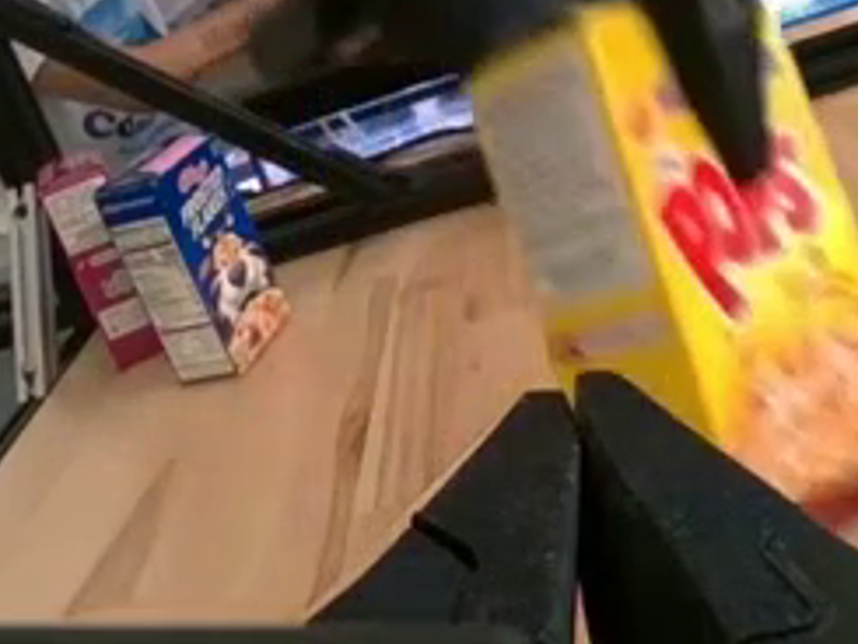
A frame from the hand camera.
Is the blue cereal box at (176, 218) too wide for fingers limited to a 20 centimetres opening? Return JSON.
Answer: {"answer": false}
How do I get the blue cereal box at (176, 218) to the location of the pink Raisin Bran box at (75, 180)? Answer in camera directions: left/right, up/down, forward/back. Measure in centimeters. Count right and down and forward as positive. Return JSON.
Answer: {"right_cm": -7.7, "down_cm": -2.3, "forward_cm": 6.1}
